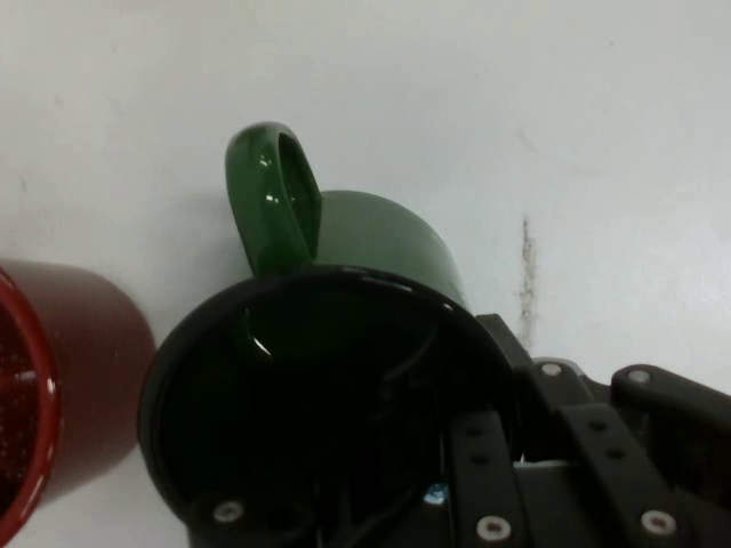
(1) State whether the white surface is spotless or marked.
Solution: marked, with dark smudges
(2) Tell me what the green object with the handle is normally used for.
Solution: drinking beverages
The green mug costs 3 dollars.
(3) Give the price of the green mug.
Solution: 3 dollars
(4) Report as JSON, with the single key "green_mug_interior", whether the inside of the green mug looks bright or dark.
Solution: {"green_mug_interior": "dark"}
(5) Which has more distance from the camera: the red mug at (57, 388) or the spot at (110, 131)?
Solution: the spot at (110, 131)
(6) distance from camera to the spot at (457, 99)?
Solution: 26.7 cm
